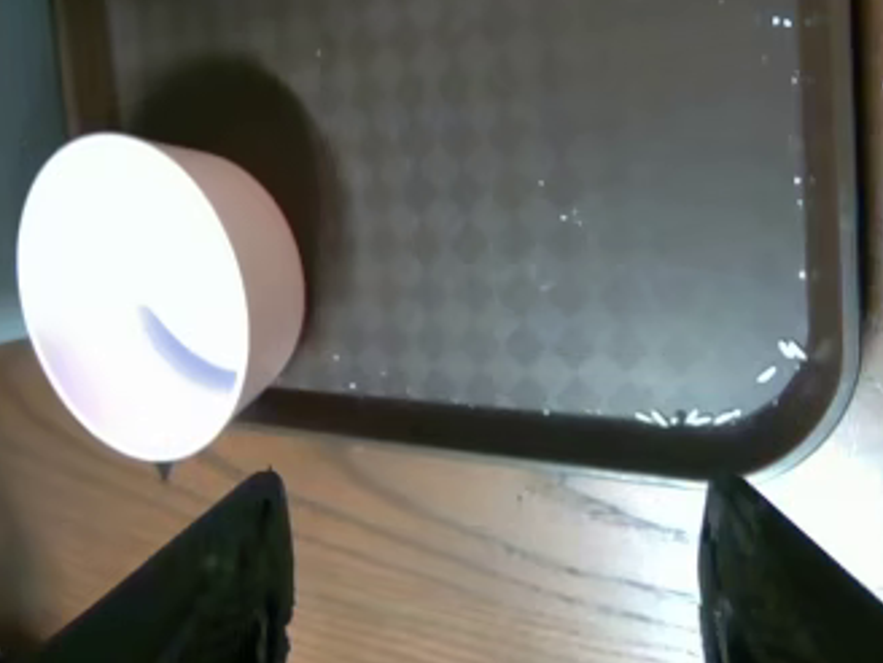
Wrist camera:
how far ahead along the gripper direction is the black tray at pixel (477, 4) Close to 213 millimetres.
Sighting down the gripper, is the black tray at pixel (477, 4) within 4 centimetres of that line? Yep
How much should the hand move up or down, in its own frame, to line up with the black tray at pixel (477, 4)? It's 20 millimetres up.
